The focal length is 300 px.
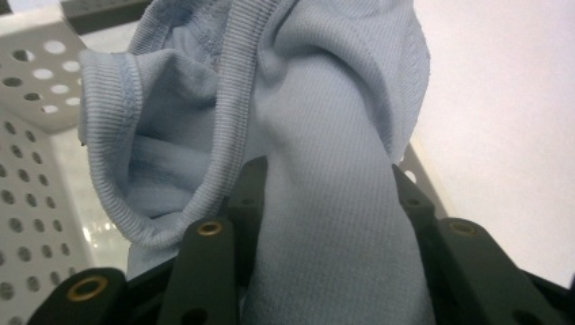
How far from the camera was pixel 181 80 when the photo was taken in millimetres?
115

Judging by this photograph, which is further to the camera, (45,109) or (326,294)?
(45,109)

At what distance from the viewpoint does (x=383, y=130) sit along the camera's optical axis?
0.313 feet

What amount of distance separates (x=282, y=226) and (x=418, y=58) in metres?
0.083

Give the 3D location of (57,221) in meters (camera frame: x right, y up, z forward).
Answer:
(-0.137, -0.035, 0.173)

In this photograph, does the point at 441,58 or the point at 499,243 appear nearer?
the point at 499,243

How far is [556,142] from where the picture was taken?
287mm

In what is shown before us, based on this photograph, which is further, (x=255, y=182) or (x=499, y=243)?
(x=499, y=243)

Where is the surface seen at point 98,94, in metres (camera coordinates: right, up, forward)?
(-0.058, 0.021, 0.090)

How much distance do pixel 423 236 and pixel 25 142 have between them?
21.8 cm

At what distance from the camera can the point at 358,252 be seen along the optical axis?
0.224 feet

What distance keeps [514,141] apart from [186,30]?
303 mm

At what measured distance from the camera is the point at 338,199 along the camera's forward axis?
0.073 meters

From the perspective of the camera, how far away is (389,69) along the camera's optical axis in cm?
9.0

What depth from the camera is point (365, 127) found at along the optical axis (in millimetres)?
87

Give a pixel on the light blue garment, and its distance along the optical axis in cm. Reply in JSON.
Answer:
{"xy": [326, 224], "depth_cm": 7.1}

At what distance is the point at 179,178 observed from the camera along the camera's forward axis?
12.7 centimetres

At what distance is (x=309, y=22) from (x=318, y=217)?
59 mm
